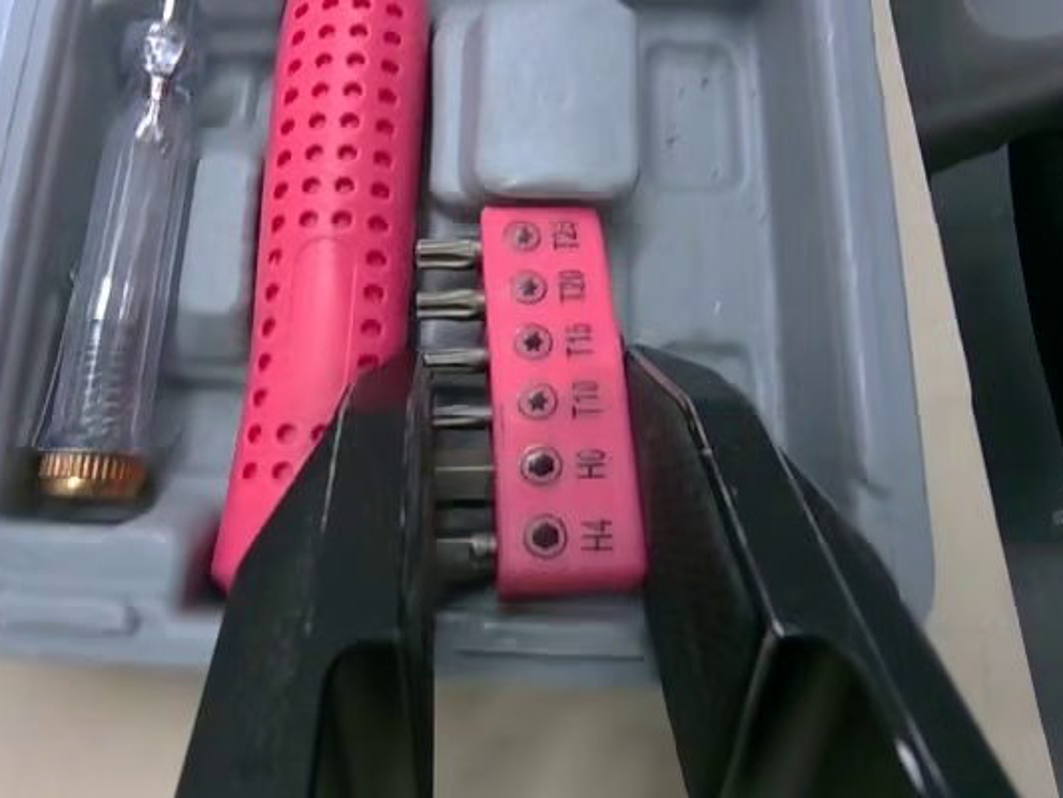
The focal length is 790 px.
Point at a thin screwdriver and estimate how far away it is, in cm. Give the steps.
Position in the image: (346, 144)
Edges: (262, 207), (416, 226)
Span in the image = sqrt((416 - 262)^2 + (226 - 207)^2) = 155 px
Physical span: about 2.0 cm
Distance = focal length * physical span / span in the image = 790 * 2.0 / 155 = 10.2 cm
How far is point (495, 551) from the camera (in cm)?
8.5
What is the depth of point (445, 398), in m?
0.098
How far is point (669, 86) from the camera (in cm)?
11.7
